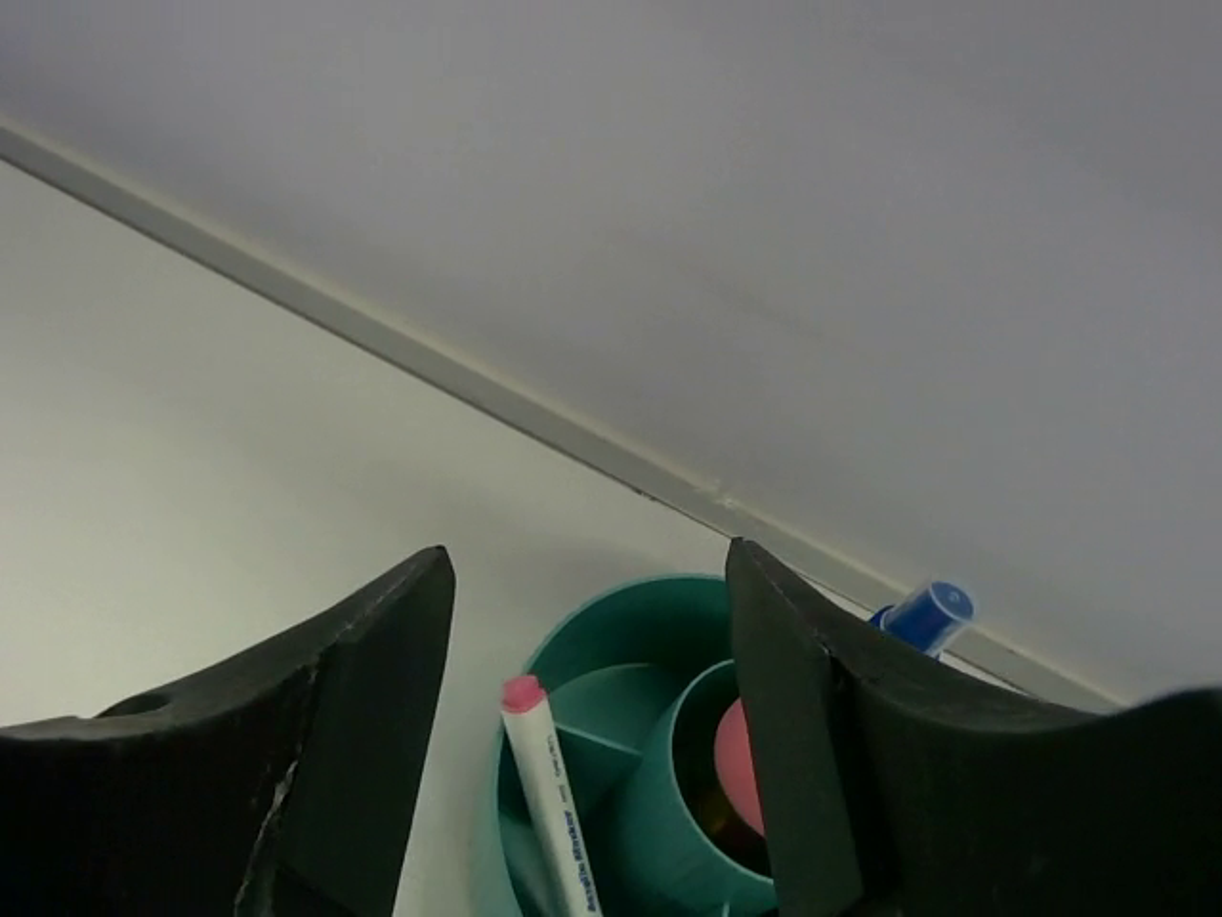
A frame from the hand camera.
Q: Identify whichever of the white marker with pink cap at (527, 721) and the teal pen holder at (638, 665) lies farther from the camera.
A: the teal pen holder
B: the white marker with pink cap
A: A
